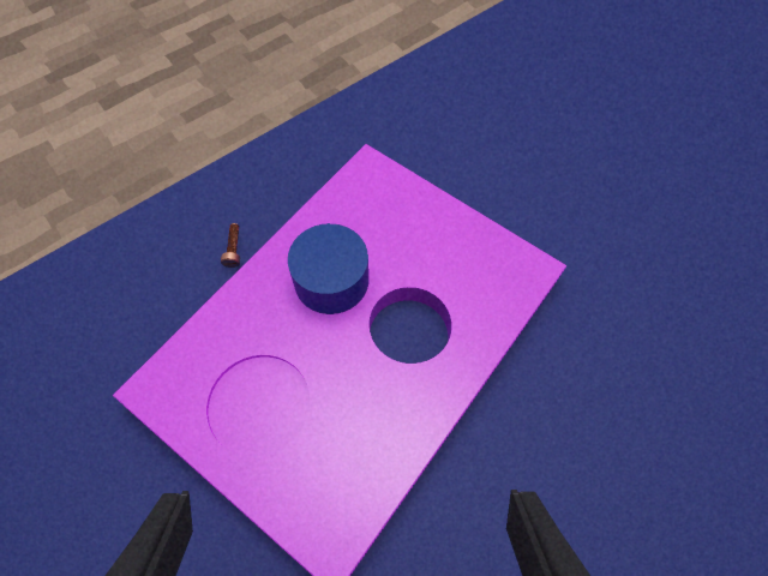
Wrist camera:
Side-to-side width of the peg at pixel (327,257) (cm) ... 4
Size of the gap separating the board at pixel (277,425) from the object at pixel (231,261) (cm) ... 1
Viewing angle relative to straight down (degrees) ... 26
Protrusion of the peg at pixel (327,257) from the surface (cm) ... 3
